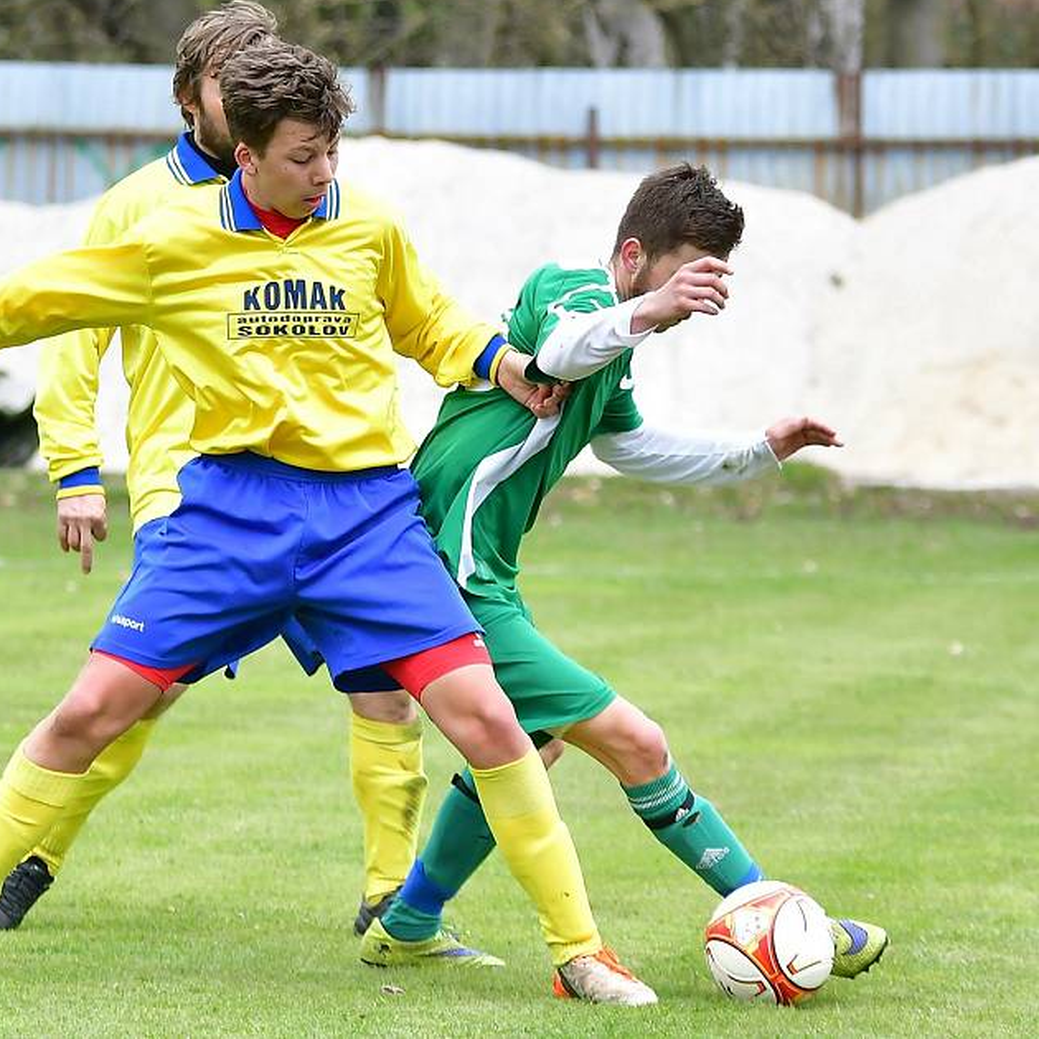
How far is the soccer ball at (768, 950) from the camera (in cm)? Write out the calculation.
Endpoints: (703, 944), (835, 945)
Real span ≈ 28.8 cm
Span in the image = √((835 − 703)² + (945 − 944)²) = 132 px
Focal length ≈ 5000 px
Distance = focal length × real span ÷ span in the image = 5000 × 28.8 ÷ 132 = 1090.9 cm
